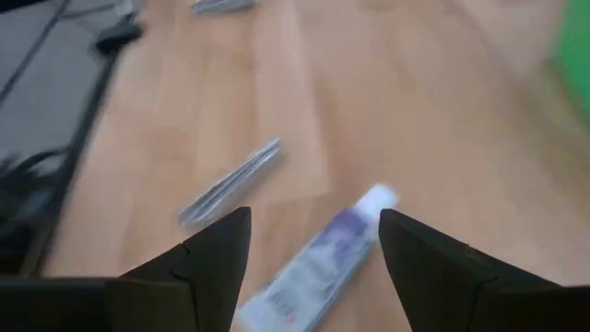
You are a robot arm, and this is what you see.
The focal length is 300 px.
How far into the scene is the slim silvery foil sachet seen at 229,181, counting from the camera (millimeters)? The depth is 192 millimeters.
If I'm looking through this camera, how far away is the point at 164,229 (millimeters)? 191 millimeters from the camera.
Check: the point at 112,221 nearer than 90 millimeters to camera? no
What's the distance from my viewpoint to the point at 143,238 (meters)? Maybe 0.190 meters.
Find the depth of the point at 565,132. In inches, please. The camera is 6.8 inches from the point at 565,132.
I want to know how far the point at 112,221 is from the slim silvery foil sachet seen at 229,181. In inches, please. Just about 3.4 inches.
